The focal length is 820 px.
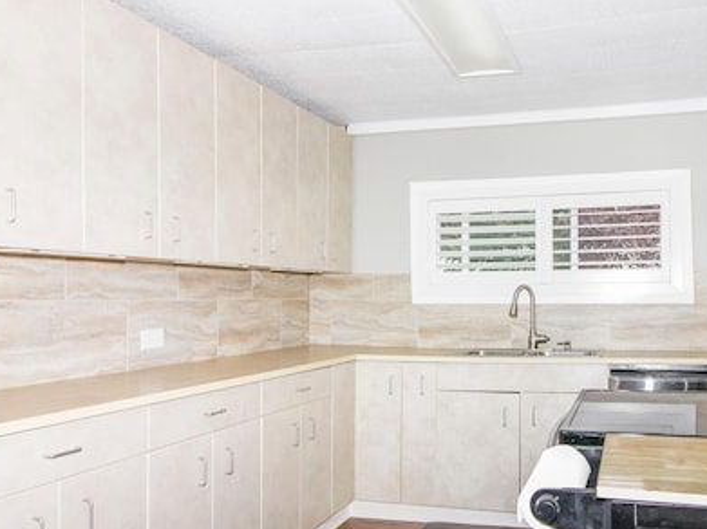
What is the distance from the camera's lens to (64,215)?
2.59 metres

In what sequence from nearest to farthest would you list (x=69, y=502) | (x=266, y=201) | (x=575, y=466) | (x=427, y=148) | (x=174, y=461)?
(x=575, y=466) < (x=69, y=502) < (x=174, y=461) < (x=266, y=201) < (x=427, y=148)

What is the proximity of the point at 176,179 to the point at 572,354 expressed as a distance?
2280 millimetres

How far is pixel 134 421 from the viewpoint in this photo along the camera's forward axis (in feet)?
8.49

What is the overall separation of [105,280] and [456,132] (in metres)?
2.42

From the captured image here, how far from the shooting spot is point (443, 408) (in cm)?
427

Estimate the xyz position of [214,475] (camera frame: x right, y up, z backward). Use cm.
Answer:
(-51, -77, -303)

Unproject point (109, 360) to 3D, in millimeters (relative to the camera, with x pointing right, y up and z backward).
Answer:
(-982, -385, -3352)

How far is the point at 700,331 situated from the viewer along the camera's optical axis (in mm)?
4440

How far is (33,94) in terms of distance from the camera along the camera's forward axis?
245 cm

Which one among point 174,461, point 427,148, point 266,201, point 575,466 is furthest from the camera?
point 427,148

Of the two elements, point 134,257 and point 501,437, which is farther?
point 501,437

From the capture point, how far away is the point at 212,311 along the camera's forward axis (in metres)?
4.12

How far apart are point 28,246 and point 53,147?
32cm

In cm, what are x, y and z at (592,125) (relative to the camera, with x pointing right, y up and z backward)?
(138, 80, -465)

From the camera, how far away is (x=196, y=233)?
3.34 m

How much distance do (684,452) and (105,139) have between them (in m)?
2.05

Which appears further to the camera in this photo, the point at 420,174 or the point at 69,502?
the point at 420,174

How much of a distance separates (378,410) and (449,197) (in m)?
1.38

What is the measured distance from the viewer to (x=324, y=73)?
393 centimetres

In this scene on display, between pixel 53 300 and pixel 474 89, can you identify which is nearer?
pixel 53 300

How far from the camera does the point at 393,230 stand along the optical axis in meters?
5.05

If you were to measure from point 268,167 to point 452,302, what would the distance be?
1525 mm
